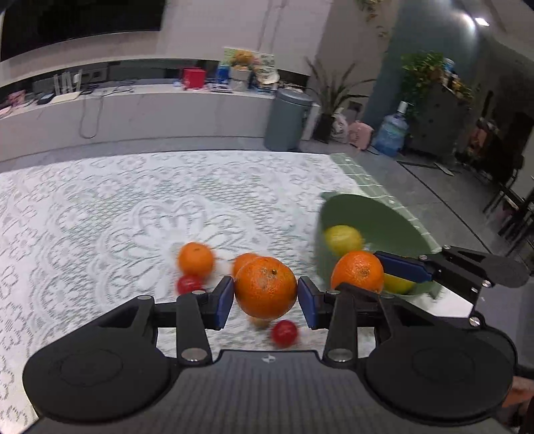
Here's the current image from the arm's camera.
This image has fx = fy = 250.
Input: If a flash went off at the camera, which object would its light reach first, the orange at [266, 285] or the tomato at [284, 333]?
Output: the orange
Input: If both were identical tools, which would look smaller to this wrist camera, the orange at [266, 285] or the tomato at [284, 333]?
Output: the tomato
